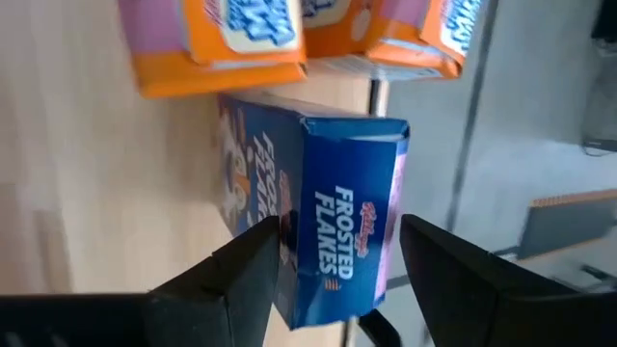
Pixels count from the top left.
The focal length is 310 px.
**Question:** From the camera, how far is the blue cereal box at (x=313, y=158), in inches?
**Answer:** 3.4

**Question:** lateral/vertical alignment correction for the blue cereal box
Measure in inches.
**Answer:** left: 0.4, up: 1.2

